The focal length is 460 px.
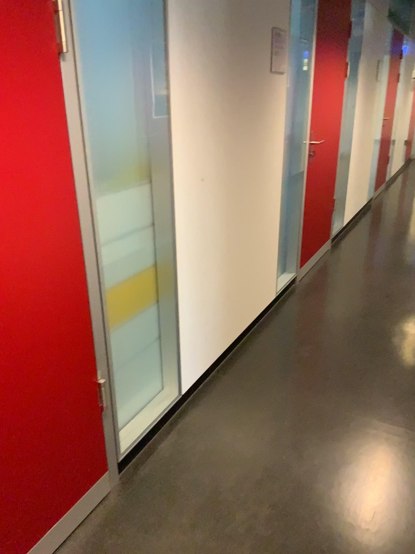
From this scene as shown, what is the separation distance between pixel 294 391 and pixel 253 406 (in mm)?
241

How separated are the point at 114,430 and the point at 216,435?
51cm

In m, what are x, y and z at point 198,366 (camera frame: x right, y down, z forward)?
(-0.04, 0.47, 2.30)

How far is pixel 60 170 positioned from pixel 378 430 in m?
1.68

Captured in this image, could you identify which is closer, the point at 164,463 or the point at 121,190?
the point at 121,190

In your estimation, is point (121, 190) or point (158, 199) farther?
point (158, 199)

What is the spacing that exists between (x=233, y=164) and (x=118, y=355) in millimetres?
1062

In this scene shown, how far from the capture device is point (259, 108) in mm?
2379

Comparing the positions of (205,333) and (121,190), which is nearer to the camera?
(121,190)

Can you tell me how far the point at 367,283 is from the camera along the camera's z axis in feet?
11.6

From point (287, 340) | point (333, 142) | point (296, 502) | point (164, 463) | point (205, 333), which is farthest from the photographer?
point (333, 142)

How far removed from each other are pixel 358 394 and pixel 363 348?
46cm

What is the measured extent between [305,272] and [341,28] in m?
1.95

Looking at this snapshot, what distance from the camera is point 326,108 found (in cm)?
358

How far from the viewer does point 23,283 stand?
1.22 metres

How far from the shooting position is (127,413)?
1.92m

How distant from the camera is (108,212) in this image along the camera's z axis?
1.64 metres

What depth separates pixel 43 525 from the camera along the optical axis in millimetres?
1445

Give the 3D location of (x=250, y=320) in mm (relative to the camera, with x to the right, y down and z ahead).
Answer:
(270, 301, 2809)

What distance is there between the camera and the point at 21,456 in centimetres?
132

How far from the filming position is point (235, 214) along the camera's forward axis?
7.72 feet

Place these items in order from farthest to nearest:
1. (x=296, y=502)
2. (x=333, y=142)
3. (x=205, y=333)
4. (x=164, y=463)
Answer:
(x=333, y=142) → (x=205, y=333) → (x=164, y=463) → (x=296, y=502)

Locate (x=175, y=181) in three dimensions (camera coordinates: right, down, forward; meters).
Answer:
(-0.12, -0.35, 1.81)
